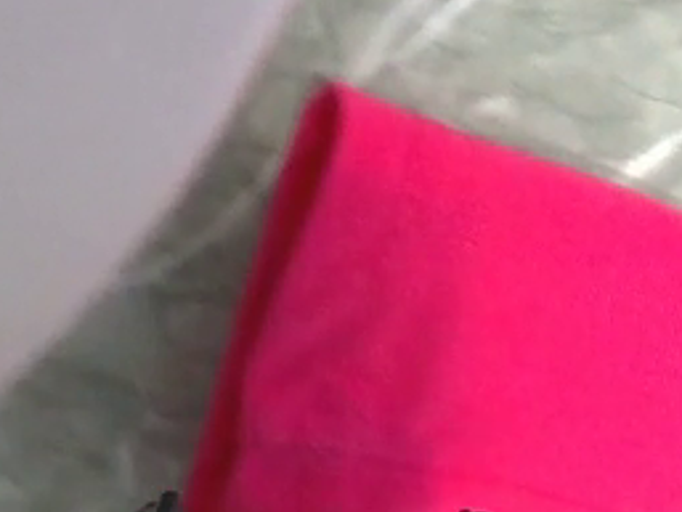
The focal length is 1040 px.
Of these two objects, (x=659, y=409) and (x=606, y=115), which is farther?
(x=659, y=409)

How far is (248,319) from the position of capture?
0.540 feet

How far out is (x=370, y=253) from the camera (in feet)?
0.551

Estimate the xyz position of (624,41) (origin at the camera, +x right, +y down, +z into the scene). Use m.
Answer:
(0.047, -0.035, 0.178)

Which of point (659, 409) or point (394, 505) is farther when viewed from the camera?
point (659, 409)

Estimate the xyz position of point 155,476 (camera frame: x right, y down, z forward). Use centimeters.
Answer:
(-3.1, 3.6, 16.9)

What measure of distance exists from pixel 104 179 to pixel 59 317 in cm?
2.1

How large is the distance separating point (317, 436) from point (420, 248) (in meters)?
0.036

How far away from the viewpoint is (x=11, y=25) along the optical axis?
13.7cm

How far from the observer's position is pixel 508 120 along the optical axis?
174 millimetres

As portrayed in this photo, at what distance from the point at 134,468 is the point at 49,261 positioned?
39 mm

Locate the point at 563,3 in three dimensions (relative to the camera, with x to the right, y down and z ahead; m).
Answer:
(0.035, -0.039, 0.171)

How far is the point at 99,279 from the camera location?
15.3 centimetres

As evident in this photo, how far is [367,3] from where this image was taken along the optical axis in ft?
0.513

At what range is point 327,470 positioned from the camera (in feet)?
0.576

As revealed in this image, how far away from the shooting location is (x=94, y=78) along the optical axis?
0.470 ft

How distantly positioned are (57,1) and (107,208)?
28 mm

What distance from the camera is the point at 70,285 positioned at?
5.96 inches

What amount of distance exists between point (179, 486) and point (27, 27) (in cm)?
7.6
